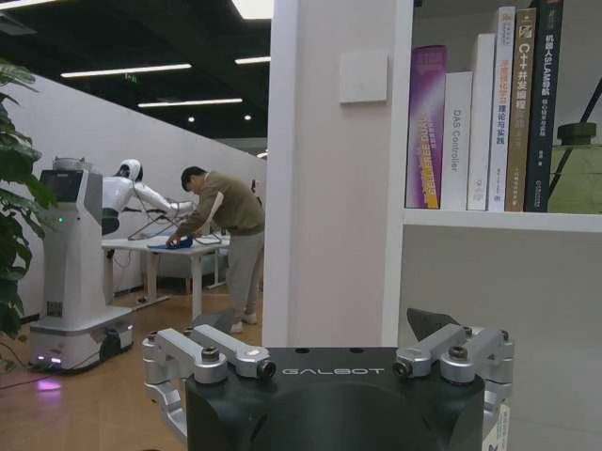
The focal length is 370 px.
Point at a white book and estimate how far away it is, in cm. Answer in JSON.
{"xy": [458, 84], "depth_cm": 45.2}
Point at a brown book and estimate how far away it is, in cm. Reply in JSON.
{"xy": [525, 16], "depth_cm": 42.2}
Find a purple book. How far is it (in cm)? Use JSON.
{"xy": [427, 75], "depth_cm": 46.1}
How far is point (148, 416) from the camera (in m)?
1.860
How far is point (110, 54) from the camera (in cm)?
640.9
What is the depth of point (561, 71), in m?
0.572
